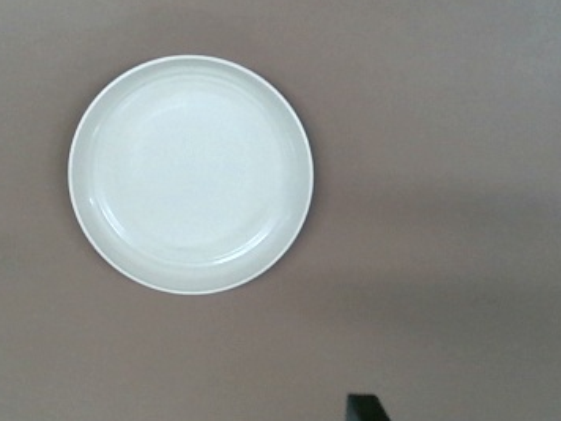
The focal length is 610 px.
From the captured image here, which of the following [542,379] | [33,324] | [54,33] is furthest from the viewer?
[542,379]

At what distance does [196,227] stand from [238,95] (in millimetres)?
119

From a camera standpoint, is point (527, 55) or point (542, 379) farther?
point (542, 379)

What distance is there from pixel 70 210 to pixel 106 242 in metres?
0.044

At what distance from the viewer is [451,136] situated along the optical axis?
1.705ft

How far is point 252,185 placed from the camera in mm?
513

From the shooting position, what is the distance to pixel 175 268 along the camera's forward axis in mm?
522

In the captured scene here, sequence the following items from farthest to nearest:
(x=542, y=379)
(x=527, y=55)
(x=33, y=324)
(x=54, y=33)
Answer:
(x=542, y=379), (x=33, y=324), (x=527, y=55), (x=54, y=33)

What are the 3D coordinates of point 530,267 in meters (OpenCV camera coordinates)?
(0.214, 0.048, 0.555)

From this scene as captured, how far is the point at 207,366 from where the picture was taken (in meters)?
0.561

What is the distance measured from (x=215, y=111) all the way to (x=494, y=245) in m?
0.265

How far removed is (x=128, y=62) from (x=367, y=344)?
32.4 centimetres

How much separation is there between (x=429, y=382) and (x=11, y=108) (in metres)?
0.442

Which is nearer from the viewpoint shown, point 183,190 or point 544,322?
point 183,190

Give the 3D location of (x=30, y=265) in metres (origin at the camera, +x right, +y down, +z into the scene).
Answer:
(-0.223, 0.049, 0.525)

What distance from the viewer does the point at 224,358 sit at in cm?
56.0

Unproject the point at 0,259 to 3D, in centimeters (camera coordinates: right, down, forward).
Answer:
(-24.9, 4.4, 52.1)

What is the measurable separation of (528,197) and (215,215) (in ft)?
0.869

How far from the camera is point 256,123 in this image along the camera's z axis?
0.497 metres

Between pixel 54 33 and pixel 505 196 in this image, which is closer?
pixel 54 33

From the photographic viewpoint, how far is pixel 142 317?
54.4cm

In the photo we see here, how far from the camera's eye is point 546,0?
0.496 meters

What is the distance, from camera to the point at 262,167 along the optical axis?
509 mm
